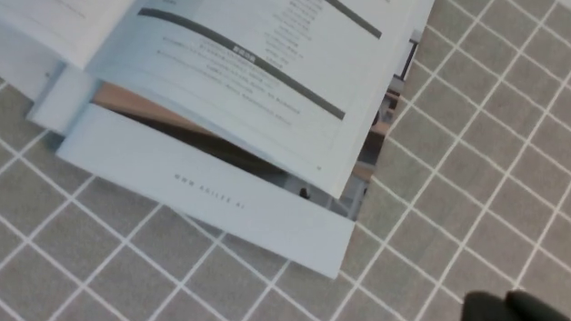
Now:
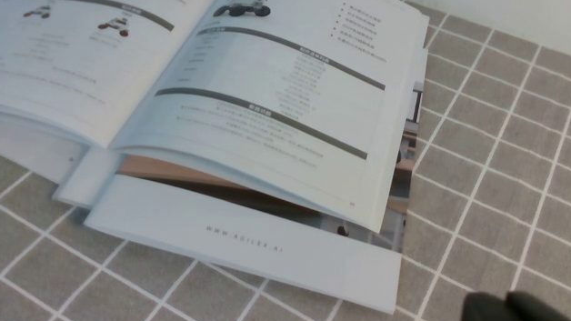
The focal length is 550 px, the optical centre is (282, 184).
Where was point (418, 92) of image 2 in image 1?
[414, 43]
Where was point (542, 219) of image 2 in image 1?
[496, 201]
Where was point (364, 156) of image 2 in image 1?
[341, 116]
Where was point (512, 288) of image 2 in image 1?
[449, 267]
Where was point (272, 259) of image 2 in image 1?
[233, 215]
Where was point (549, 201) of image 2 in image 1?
[509, 183]
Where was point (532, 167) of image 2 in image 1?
[503, 145]
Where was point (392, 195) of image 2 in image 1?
[360, 160]
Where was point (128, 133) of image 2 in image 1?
[107, 57]
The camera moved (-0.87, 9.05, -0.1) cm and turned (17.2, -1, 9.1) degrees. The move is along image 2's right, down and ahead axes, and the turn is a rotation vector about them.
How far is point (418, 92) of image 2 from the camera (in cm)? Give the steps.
Same point in image 1: (414, 43)
Lens distortion: small
Without the rotation = (414, 43) rotated by (-17.2, 1, -9.1) degrees = (409, 191)
Disparity in y = 191 - 92 = 99 px
Pixels from centre = 191 - 184 = 7 px
Depth = (focal length × move down - pixels from centre × move ahead) / disparity = (550 × 9.05 - 7 × (-0.1)) / 99 = (4977.5 - (-0.7)) / 99 = 4978.2 / 99 = 50.3 cm
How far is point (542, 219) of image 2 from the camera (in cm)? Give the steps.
Same point in image 1: (496, 201)
Lens distortion: small
Without the rotation = (496, 201) rotated by (-17.2, 1, -9.1) degrees = (531, 335)
Disparity in y = 335 - 219 = 116 px
Pixels from centre = 335 - 184 = 151 px
Depth = (focal length × move down - pixels from centre × move ahead) / disparity = (550 × 9.05 - 151 × (-0.1)) / 116 = (4977.5 - (-15.1)) / 116 = 4992.6 / 116 = 43.0 cm
